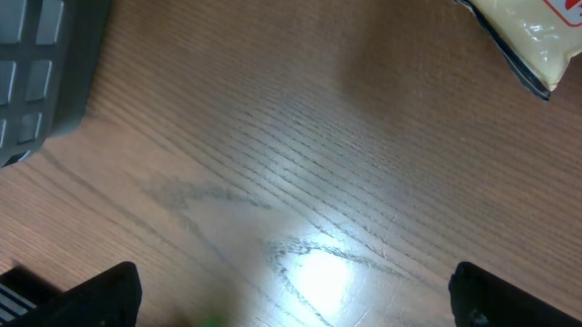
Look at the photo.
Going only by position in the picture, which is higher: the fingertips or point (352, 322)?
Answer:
In the picture, the fingertips appear higher than point (352, 322).
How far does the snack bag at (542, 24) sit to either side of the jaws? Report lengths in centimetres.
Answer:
10.4 cm to the right, more or less.
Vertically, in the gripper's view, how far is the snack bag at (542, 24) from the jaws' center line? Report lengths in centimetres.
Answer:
Offset is 6.8 cm up.
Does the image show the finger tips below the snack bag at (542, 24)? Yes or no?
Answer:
Yes.
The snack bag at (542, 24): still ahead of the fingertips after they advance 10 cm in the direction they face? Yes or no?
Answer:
no
